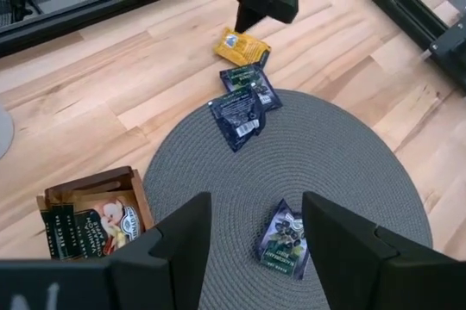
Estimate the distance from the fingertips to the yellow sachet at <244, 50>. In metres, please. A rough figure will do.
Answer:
0.34
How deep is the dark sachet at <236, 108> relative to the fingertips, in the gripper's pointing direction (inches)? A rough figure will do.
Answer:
10
